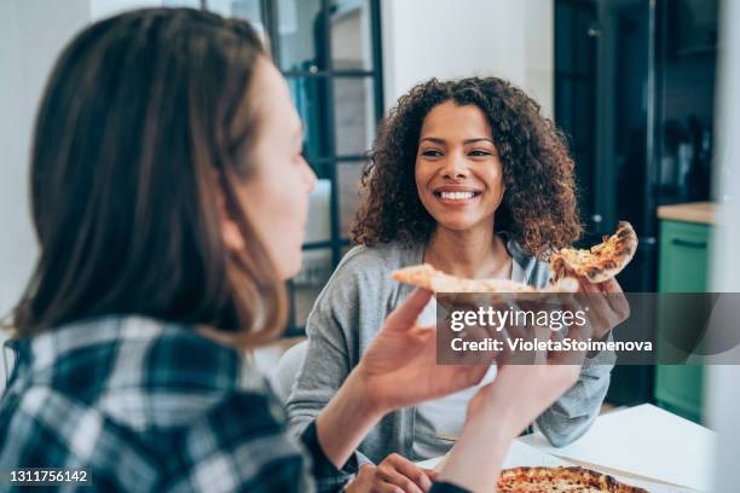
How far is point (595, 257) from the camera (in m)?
0.915
